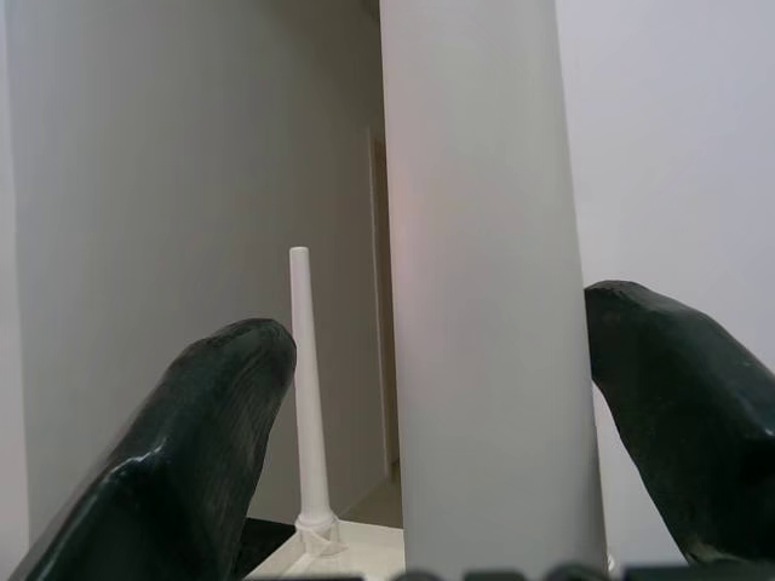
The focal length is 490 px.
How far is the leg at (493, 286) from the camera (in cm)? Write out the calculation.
True size ≈ 3.4 cm
Edge pixels: (394, 291), (581, 282)
Size in pixels = √((581 - 394)² + (291 - 282)²) = 187 px
Depth = focal length × true size / size in pixels = 490 × 3.4 / 187 = 8.9 cm
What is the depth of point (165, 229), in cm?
86.2
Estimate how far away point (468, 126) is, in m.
0.08
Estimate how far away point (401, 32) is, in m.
0.09
